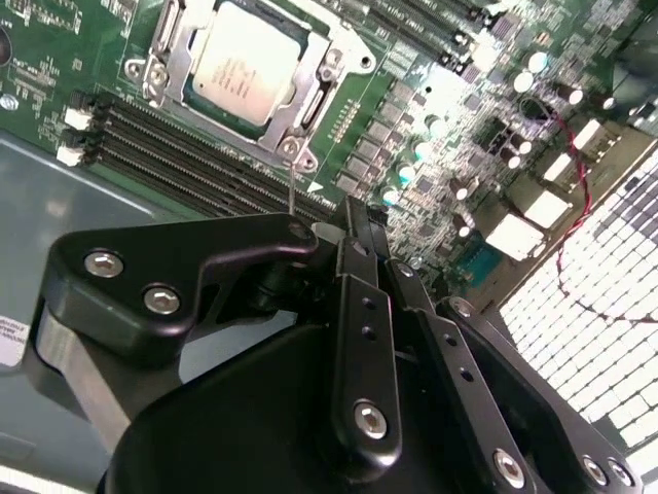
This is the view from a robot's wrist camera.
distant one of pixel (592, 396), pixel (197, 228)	pixel (592, 396)
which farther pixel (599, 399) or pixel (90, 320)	pixel (599, 399)
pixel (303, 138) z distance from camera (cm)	20
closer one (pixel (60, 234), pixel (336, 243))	pixel (336, 243)
